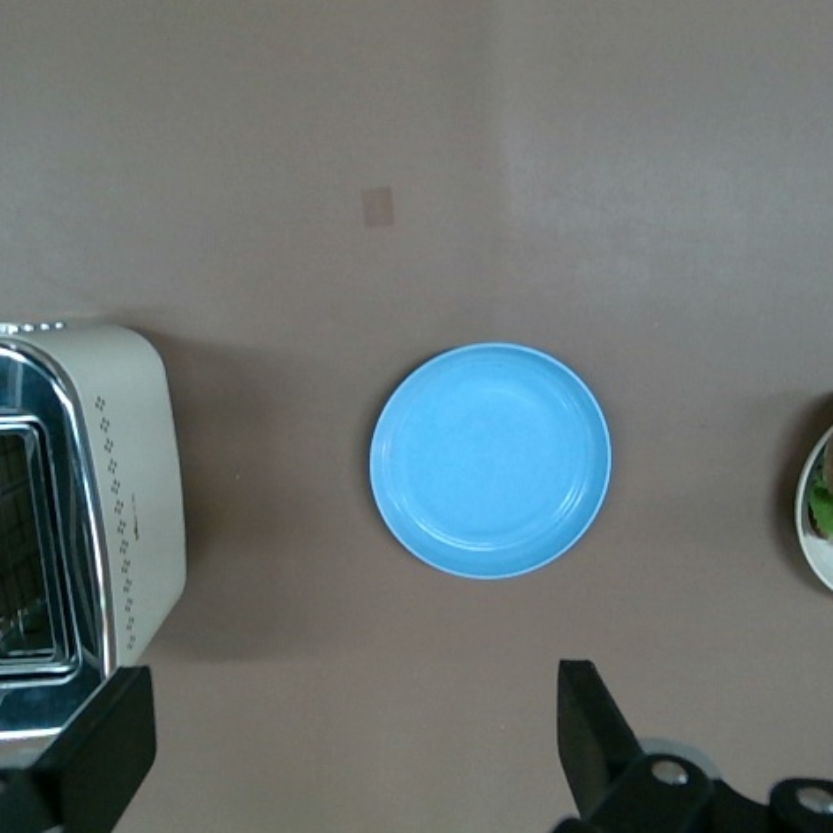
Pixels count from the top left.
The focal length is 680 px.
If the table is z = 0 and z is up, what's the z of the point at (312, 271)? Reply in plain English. Relative to the table, the height of the point at (312, 271) is 0.000 meters.
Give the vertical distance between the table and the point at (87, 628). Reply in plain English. Relative to the table, the height of the point at (87, 628) is 0.178 meters.
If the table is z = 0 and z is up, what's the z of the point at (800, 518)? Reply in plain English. The point at (800, 518) is 0.019 meters above the table.
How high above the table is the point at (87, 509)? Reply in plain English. Measured up from the table, the point at (87, 509) is at 0.179 meters.
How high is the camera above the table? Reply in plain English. The lens's height over the table is 0.564 meters.
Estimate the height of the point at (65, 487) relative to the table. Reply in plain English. The point at (65, 487) is 0.180 meters above the table.
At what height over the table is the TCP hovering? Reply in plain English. To bring its tips level with the table, the hand must descend 0.413 meters.
